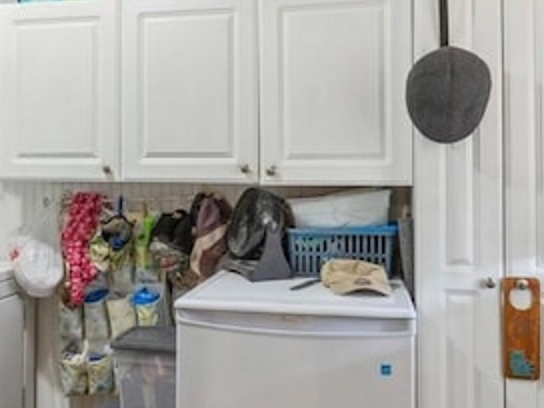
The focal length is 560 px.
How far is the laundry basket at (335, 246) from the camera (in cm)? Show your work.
Edge pixels: (285, 250), (397, 250)
Physical size ≈ 38.8 cm
Apparent size = 397 - 285 = 112 px
Depth = focal length × physical size / apparent size = 560 × 38.8 / 112 = 194.0 cm
